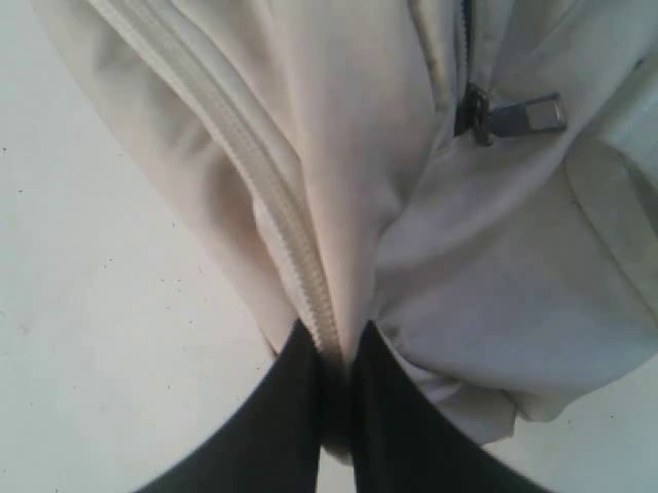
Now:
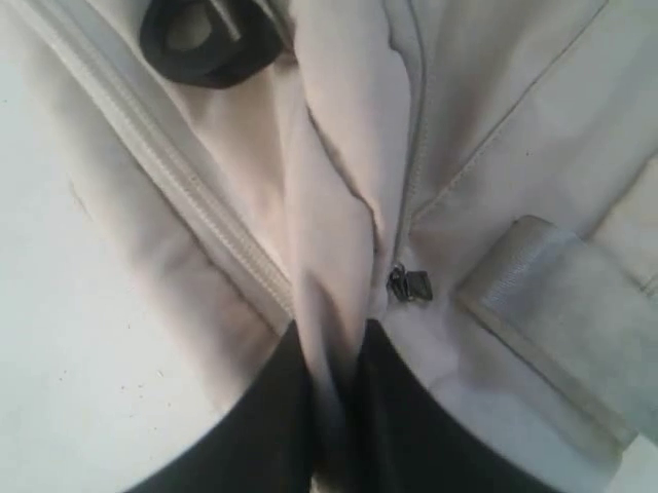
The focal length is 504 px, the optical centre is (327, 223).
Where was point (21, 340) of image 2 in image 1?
[77, 219]
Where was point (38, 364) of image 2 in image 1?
[92, 242]
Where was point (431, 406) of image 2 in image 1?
on the gripper
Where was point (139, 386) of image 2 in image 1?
[184, 274]
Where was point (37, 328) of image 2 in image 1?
[94, 209]
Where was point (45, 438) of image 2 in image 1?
[91, 312]
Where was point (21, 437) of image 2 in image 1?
[68, 309]
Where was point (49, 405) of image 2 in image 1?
[98, 282]
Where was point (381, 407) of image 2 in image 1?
on the gripper
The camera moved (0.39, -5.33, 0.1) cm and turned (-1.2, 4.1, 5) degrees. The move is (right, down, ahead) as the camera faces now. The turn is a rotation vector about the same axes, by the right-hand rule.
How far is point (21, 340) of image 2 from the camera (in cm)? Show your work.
In image 1: (77, 219)
Lens distortion: small
Without the rotation = (77, 219) rotated by (1.2, -4.1, -5) degrees = (31, 232)
Shift in y = 232 − 340 = -108 px
Pixels from centre = 232 − 223 = 9 px
Depth = (focal length × move down − pixels from centre × move ahead) ÷ shift = (504 × (-5.33) − 9 × 0.1) ÷ (-108) = (-2686.32 − 0.9) ÷ (-108) = -2687.22 ÷ (-108) = 24.9 cm
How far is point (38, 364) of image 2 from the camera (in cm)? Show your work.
In image 1: (92, 242)
Lens distortion: small
Without the rotation = (92, 242) rotated by (1.2, -4.1, -5) degrees = (49, 255)
Shift in y = 255 − 364 = -109 px
Pixels from centre = 255 − 223 = 32 px
Depth = (focal length × move down − pixels from centre × move ahead) ÷ shift = (504 × (-5.33) − 32 × 0.1) ÷ (-109) = (-2686.32 − 3.2) ÷ (-109) = -2689.52 ÷ (-109) = 24.7 cm
